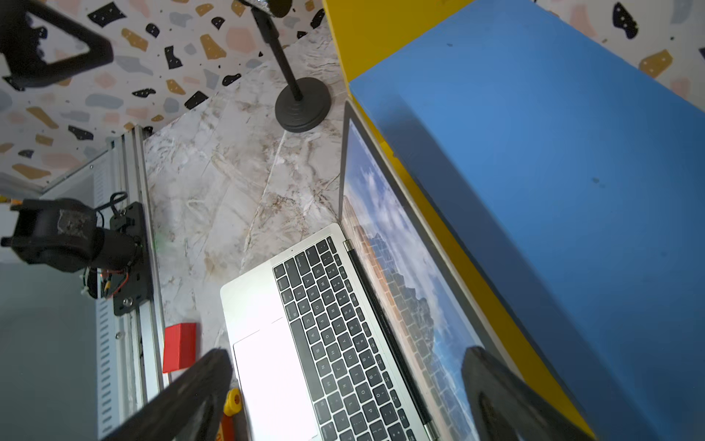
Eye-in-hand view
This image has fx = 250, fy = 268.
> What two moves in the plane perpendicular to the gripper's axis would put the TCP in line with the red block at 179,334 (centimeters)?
It's 24.8 cm to the left and 21.4 cm down.
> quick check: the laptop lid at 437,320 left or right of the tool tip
It's right for the laptop lid at 437,320.
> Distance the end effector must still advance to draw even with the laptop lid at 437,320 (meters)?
It's 0.062 m.
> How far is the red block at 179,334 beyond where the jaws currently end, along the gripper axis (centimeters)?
18.8 cm ahead.
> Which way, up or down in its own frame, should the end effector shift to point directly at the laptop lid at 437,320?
Go down.
